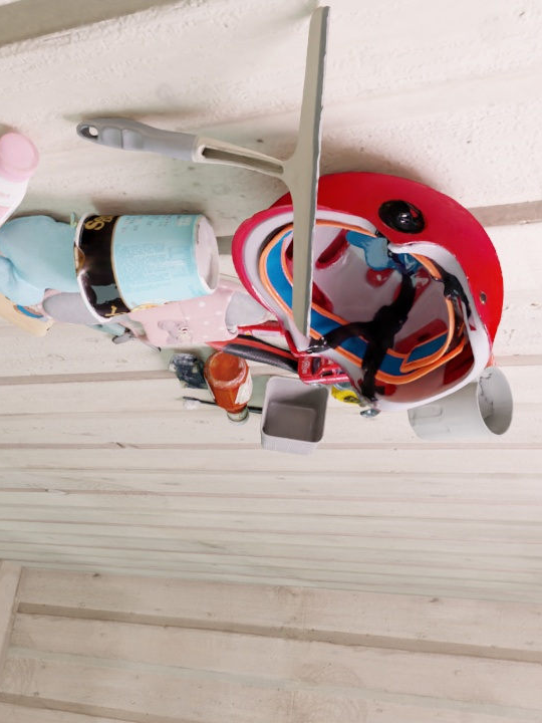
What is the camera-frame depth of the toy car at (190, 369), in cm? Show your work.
Edges: (168, 367), (204, 367)
True span across the line of sight ≈ 4.9 cm
Span in pixels = 204 - 168 = 36 px
Focal length ≈ 920 px
Distance = focal length · true span / span in pixels = 920 · 4.9 / 36 = 125.2 cm
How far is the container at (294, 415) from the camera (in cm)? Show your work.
Edges: (299, 379), (288, 453)
True span across the line of sight ≈ 10.8 cm
Span in pixels = √((299 - 288)² + (453 - 379)²) = 75 px
Distance = focal length · true span / span in pixels = 920 · 10.8 / 75 = 132.5 cm
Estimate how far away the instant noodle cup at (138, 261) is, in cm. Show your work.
Edges: (75, 267), (218, 267)
True span across the line of sight ≈ 14.2 cm
Span in pixels = 218 - 75 = 143 px
Distance = focal length · true span / span in pixels = 920 · 14.2 / 143 = 91.4 cm
